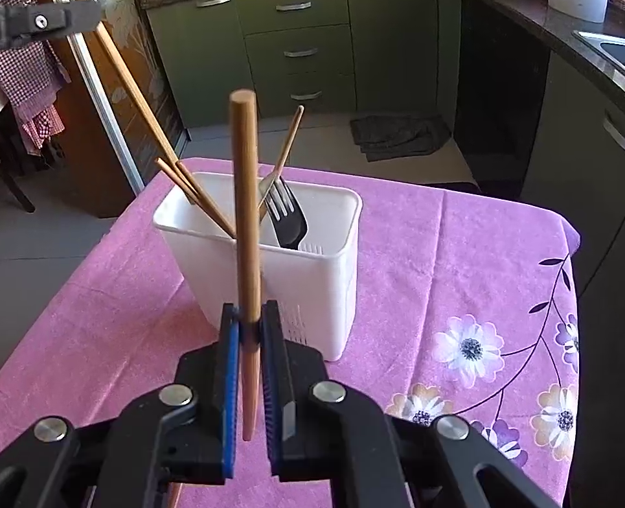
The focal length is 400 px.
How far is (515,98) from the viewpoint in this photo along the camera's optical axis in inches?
38.80

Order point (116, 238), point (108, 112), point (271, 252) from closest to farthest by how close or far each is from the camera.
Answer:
point (271, 252), point (116, 238), point (108, 112)

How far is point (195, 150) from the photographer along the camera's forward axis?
1885 millimetres

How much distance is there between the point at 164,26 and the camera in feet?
4.73

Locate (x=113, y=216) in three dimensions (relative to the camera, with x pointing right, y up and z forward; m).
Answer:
(-0.866, 0.159, 1.588)

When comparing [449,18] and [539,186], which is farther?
[449,18]

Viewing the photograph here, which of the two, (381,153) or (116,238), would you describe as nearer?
(116,238)

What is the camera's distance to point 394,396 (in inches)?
13.05

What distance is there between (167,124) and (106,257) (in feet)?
4.78

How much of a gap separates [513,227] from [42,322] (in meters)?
0.58

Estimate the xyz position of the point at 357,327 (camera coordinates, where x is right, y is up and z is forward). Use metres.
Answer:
(0.044, -0.071, 0.382)

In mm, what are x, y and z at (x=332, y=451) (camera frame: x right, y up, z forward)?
(5, -39, 73)

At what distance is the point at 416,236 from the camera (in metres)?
0.45

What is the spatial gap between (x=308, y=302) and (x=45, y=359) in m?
0.32

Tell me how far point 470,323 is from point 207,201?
278mm

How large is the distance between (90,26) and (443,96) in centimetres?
180.7

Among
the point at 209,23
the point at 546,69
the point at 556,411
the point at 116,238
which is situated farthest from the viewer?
the point at 209,23

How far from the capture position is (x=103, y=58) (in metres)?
1.14

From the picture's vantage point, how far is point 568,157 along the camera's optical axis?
2.530 feet

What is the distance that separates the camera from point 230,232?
251 millimetres

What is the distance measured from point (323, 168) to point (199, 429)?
1686mm

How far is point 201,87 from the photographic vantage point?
5.615 feet

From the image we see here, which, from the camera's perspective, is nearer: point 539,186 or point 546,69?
point 546,69
